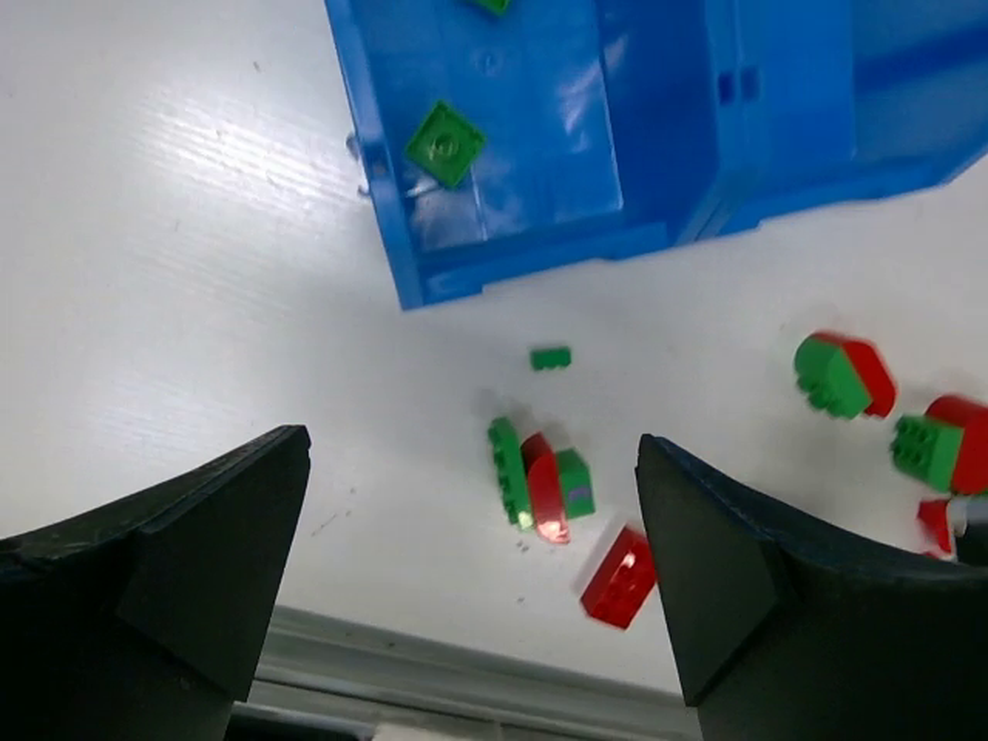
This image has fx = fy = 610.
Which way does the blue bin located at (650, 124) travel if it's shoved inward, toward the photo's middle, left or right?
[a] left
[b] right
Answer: a
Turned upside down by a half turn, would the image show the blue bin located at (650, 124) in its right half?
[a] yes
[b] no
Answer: b
